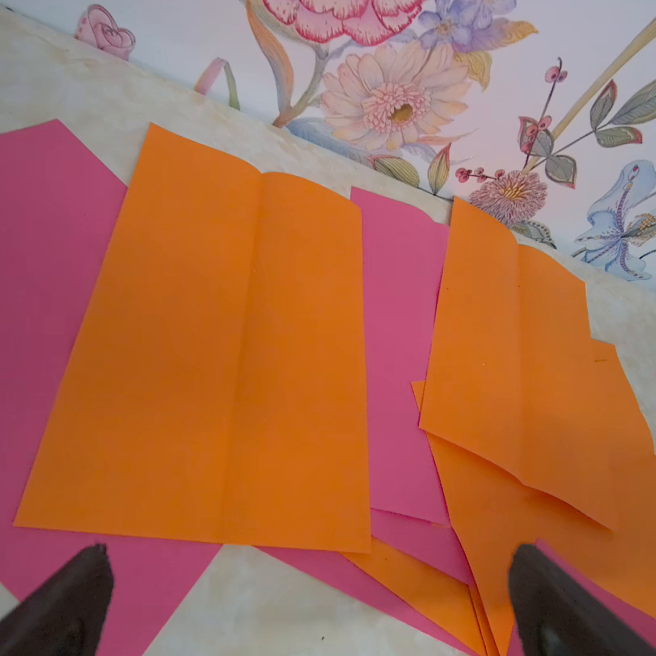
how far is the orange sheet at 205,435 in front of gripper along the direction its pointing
0.148 m.
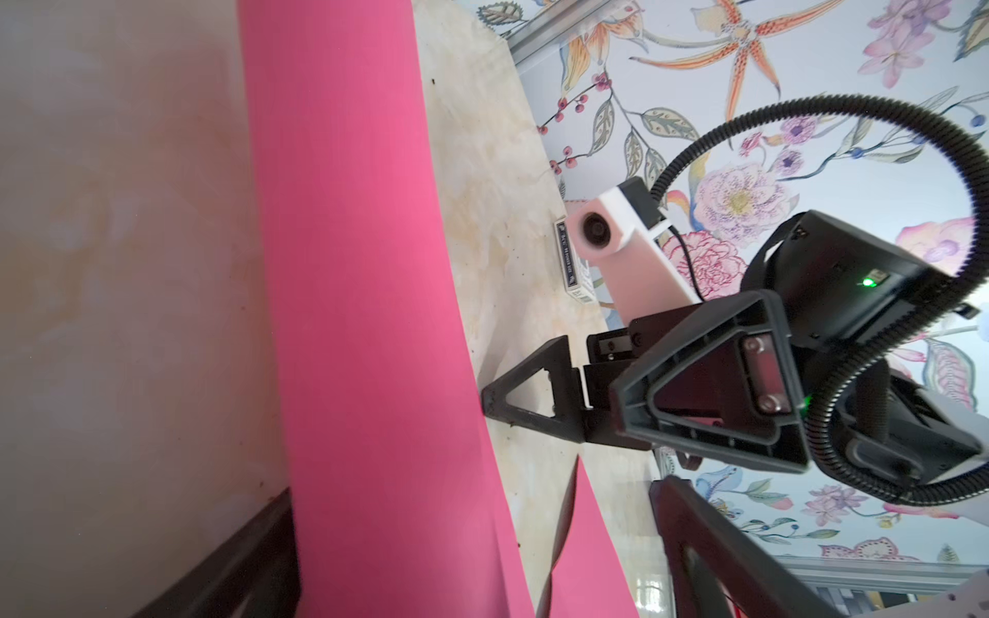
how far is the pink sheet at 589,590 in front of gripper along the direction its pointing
0.072 m.
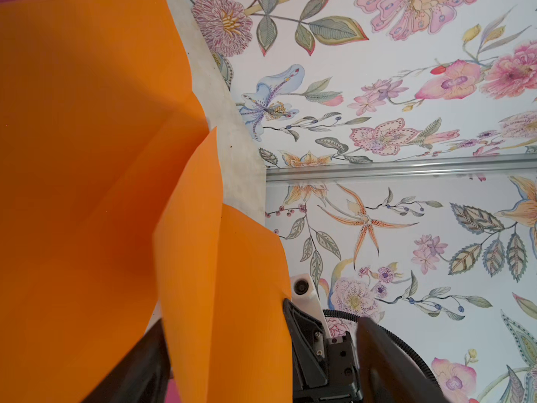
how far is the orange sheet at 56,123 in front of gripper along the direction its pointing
0.083 m.
